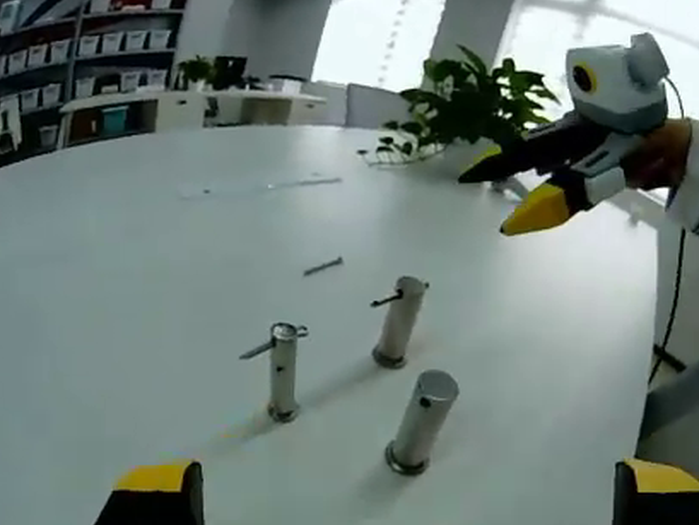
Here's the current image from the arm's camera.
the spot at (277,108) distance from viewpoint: 3.25 m
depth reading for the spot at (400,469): 0.17 m
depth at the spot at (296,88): 3.73 m
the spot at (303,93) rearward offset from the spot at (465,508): 4.06 m
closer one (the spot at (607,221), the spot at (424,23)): The spot at (607,221)
